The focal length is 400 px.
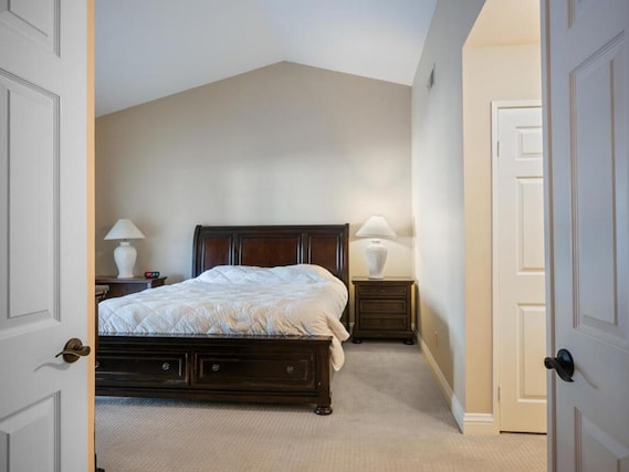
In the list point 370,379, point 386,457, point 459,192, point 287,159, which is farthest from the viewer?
point 287,159

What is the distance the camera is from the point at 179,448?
223 centimetres

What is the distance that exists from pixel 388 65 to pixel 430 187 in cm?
176

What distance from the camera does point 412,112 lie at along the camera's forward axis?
476 centimetres

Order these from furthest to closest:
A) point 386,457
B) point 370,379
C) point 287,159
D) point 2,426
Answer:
1. point 287,159
2. point 370,379
3. point 386,457
4. point 2,426

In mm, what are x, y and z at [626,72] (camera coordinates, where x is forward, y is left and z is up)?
(758, -608, 319)

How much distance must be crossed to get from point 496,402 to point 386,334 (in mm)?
2118

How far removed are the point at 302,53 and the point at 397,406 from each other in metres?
4.00

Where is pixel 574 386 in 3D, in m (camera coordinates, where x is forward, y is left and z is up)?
(0.95, -0.63, -0.37)

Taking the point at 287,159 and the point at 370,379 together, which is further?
the point at 287,159

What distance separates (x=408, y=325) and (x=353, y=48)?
10.1 feet

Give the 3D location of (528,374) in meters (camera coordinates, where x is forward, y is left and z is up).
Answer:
(2.29, -1.26, -0.81)

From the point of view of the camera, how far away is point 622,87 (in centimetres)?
77

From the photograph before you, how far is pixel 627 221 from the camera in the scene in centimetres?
76

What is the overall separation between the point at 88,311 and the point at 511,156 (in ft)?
7.40

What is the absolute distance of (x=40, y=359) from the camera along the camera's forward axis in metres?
0.97

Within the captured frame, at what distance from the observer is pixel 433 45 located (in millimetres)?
3275

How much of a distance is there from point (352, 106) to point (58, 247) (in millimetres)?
4431

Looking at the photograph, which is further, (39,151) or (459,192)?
(459,192)

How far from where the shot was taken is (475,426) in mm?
2309

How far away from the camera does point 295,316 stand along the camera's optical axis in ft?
8.97

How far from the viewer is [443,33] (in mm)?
2870
